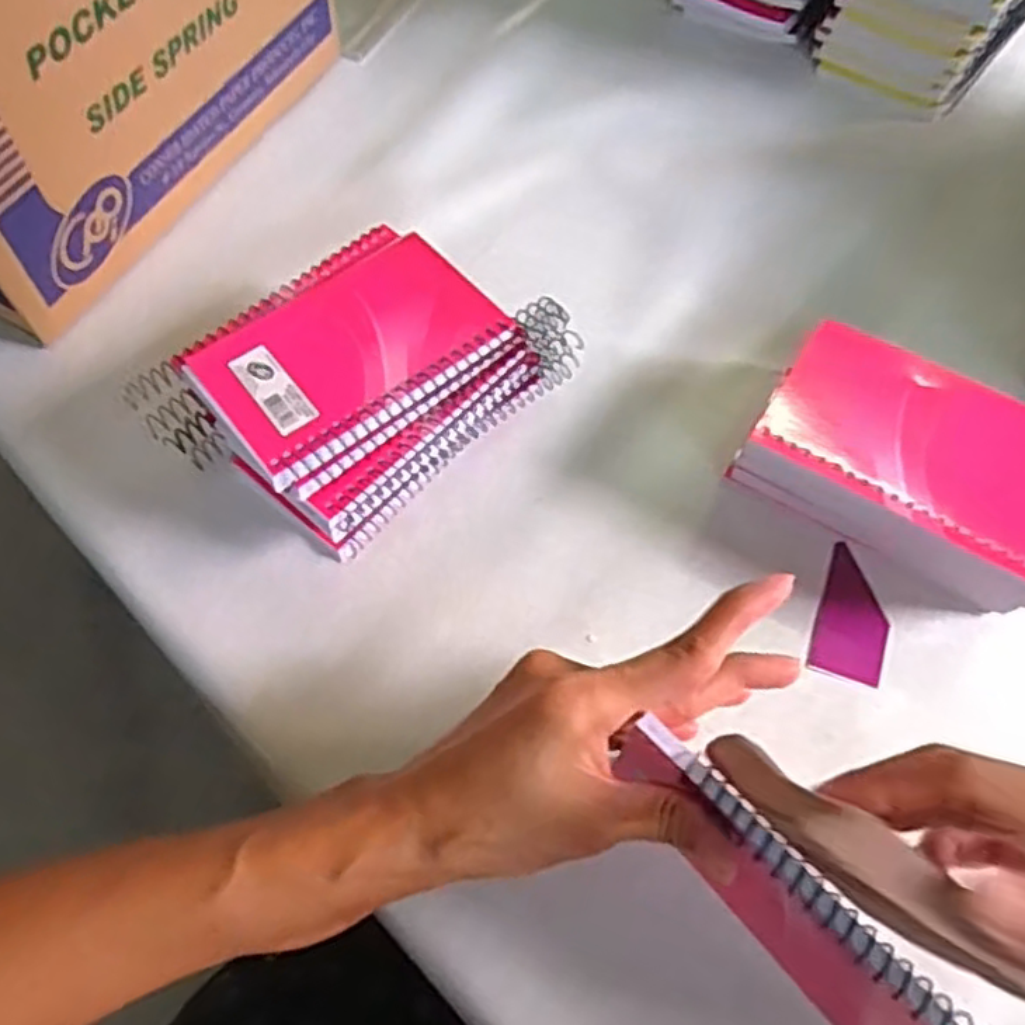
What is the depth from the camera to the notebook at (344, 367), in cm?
40.2
